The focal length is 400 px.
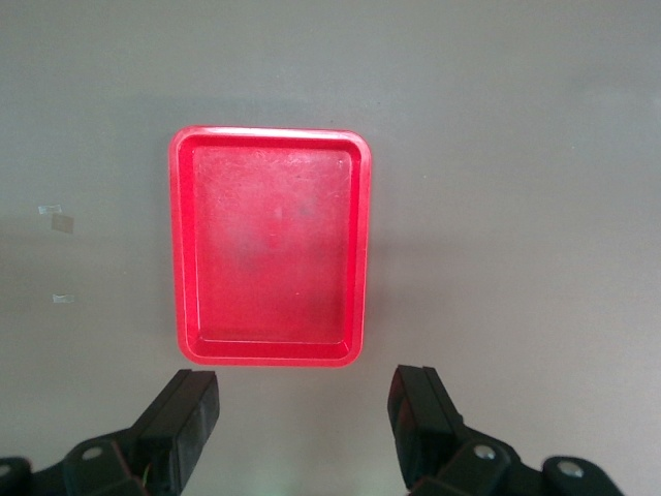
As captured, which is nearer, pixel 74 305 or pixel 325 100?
pixel 325 100

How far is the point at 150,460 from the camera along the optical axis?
5.83 inches

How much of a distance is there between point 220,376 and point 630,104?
0.711 metres

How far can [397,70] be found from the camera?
532 mm

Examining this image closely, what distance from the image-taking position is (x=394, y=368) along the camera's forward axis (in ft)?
2.032

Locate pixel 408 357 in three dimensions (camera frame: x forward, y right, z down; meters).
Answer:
(0.617, 0.116, 0.166)

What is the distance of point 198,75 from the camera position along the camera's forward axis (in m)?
0.528

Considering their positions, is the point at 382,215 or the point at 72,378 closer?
the point at 382,215

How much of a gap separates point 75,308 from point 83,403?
0.517 ft

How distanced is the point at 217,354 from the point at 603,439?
642 millimetres

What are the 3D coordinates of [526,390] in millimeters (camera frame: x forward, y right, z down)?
(634, 309, 224)

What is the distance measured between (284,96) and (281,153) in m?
0.075

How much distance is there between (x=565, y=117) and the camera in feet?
1.801

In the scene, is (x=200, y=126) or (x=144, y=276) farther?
(x=144, y=276)

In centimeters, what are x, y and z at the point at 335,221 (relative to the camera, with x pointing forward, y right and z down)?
(57.0, 0.3, -4.0)

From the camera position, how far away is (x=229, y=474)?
65.4cm

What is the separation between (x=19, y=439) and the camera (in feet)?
2.067

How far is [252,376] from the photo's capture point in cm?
61.7

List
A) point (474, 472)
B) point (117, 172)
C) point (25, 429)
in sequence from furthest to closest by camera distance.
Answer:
point (25, 429)
point (117, 172)
point (474, 472)

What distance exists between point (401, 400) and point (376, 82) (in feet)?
1.476

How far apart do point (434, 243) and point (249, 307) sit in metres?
0.287

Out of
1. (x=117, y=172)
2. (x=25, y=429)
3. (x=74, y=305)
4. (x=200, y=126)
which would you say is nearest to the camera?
(x=200, y=126)

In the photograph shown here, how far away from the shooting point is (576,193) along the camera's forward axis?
0.571 metres
